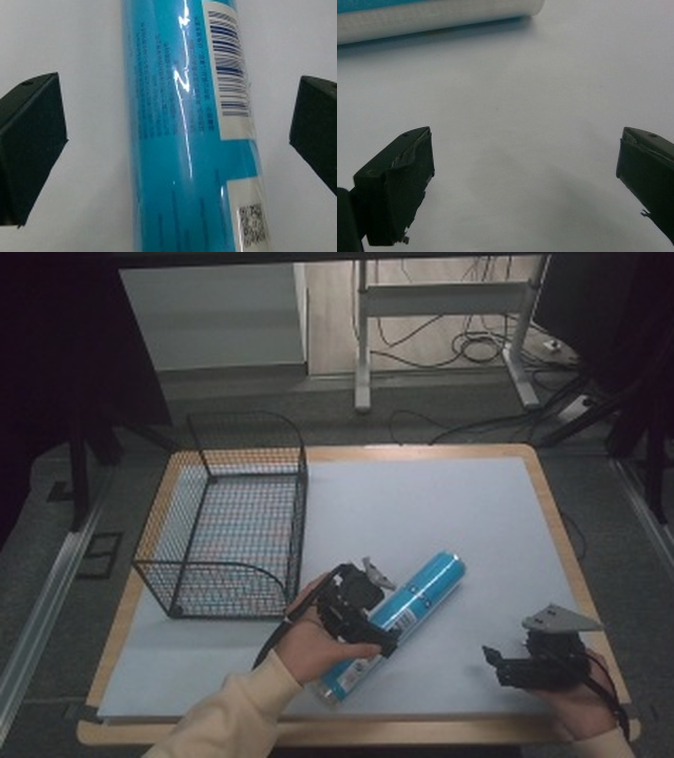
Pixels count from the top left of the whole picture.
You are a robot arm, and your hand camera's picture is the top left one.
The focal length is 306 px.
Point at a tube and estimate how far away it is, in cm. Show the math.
Location: (191, 93)
Edge pixels: (132, 103), (249, 97)
Size in pixels = √((249 − 132)² + (103 − 97)²) = 117 px
True size ≈ 5.0 cm
Depth = focal length × true size ÷ size in pixels = 306 × 5.0 ÷ 117 = 13.1 cm
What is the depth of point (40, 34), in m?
0.20
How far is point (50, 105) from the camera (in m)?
0.09
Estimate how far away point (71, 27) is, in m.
0.20
